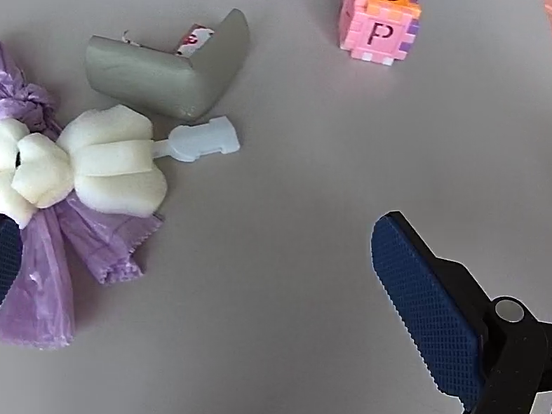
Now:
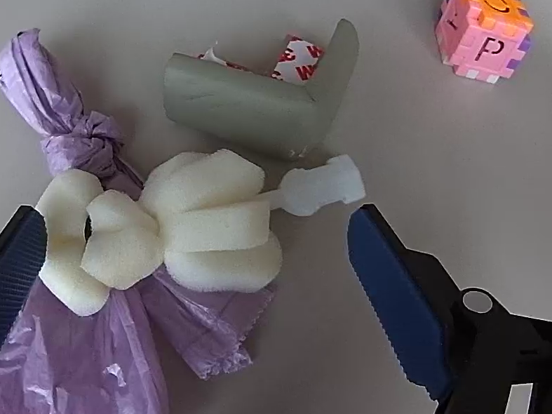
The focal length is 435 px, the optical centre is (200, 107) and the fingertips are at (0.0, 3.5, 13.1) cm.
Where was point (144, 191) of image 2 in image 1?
[61, 135]
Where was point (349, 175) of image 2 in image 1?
[225, 132]
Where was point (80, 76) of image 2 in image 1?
[25, 60]
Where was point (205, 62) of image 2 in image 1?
[117, 42]
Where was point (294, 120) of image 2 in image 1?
[180, 85]
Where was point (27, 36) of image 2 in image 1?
out of view
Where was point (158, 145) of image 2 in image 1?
[79, 108]
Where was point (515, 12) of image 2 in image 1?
[405, 1]
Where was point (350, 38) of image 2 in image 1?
[239, 24]
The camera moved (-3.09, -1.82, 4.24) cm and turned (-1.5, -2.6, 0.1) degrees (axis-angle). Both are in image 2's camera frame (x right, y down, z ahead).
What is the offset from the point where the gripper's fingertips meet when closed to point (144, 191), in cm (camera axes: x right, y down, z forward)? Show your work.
Match in image 1: (61, 135)
Lens distortion: small
Corrected for the turn = (61, 135) rotated by (1.5, 2.6, -0.1) degrees = (83, 124)
Parallax in y = 124 − 191 = -67 px
Pixels from centre = 124 − 107 = 17 px
Depth = (focal length × move down − pixels from centre × move ahead) ÷ parallax = (435 × (-1.82) − 17 × 4.24) ÷ (-67) = (-791.7 − 72.08) ÷ (-67) = -863.78 ÷ (-67) = 12.9 cm
Right of the camera = (x − centre x) × depth ÷ focal length = (144 − 200) × 12.9 ÷ 435 = -1.7 cm
Down from the camera = (y − centre y) × depth ÷ focal length = (191 − 107) × 12.9 ÷ 435 = 2.5 cm
From the fingertips = (right, down, depth) − fingertips = (-1.7, 2.5, 12.9) − (0.0, 3.5, 13.1) = (-1.7, -1.0, -0.2) cm
Between the fingers? yes
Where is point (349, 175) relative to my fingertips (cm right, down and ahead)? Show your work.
Match in image 1: (225, 132)
Lens distortion: small
Corrected for the turn = (225, 132) rotated by (1.5, 2.6, -0.1) degrees = (245, 121)
Parallax in x = 245 − 349 = -104 px
Pixels from centre = 245 − 200 = 45 px
Depth = (focal length × move right − pixels from centre × move ahead) ÷ parallax = (435 × (-3.09) − 45 × 4.24) ÷ (-104) = (-1344.15 − 190.8) ÷ (-104) = -1534.95 ÷ (-104) = 14.8 cm
Right of the camera ≈ 5.3 cm
Down from the camera ≈ 2.4 cm
From the fingertips = (right, down, depth) − fingertips = (5.3, 2.4, 14.8) − (0.0, 3.5, 13.1) = (5.3, -1.1, 1.7) cm
Between the fingers? no
